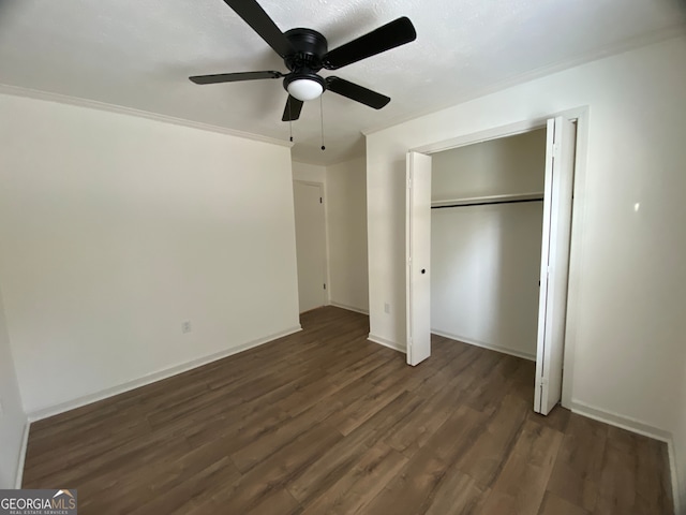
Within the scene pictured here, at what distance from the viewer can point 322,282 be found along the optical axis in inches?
193

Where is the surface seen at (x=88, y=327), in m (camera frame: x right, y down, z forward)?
(-2.13, 0.59, 2.28)

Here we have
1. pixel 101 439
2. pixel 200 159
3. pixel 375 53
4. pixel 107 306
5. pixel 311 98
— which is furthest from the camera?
pixel 200 159

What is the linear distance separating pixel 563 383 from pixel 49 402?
3.98m

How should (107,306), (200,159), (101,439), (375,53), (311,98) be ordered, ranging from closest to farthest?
(375,53)
(311,98)
(101,439)
(107,306)
(200,159)

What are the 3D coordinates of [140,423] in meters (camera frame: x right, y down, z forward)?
(-1.53, 1.26, 2.07)

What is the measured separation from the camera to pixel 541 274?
6.31ft

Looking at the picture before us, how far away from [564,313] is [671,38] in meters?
1.76

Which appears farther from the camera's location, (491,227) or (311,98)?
(491,227)

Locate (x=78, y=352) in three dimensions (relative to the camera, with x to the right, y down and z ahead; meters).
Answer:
(-2.18, 0.78, 2.25)

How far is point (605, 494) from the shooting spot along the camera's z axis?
4.69ft

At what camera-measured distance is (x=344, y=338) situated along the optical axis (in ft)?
11.4

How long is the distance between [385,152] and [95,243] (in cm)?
285

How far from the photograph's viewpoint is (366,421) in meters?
2.01

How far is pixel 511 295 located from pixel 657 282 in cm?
124

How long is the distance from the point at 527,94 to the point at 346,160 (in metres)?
2.71

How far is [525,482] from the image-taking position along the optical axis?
59.3 inches

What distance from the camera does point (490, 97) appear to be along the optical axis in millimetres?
2229

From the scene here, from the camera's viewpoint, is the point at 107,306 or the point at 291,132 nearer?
the point at 107,306

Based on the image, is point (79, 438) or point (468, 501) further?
point (79, 438)

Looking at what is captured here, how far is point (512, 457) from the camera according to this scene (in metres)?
1.67

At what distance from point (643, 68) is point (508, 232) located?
59.4 inches

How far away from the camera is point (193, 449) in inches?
71.3
